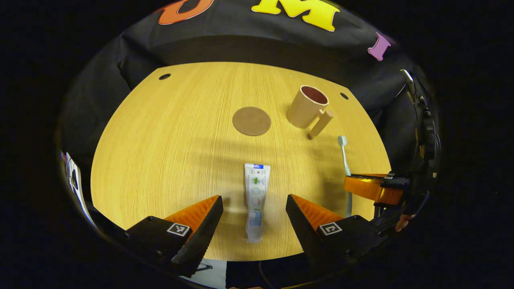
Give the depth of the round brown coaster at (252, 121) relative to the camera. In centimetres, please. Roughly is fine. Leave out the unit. 29
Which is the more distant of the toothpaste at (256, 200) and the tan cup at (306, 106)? tan cup
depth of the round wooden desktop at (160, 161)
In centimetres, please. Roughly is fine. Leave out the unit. 21
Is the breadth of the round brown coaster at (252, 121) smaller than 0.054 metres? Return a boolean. False
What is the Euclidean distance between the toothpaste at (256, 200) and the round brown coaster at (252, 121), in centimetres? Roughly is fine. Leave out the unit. 19
